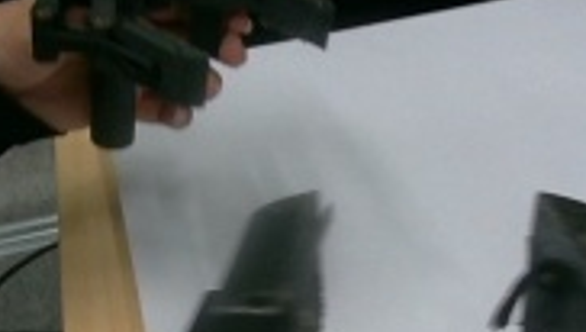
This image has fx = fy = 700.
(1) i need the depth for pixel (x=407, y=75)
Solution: 603 mm
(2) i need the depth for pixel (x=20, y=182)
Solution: 1610 mm
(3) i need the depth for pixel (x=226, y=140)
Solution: 547 mm
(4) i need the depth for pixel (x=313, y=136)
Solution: 539 mm
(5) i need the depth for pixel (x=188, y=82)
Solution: 278 mm
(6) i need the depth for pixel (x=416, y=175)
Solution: 487 mm
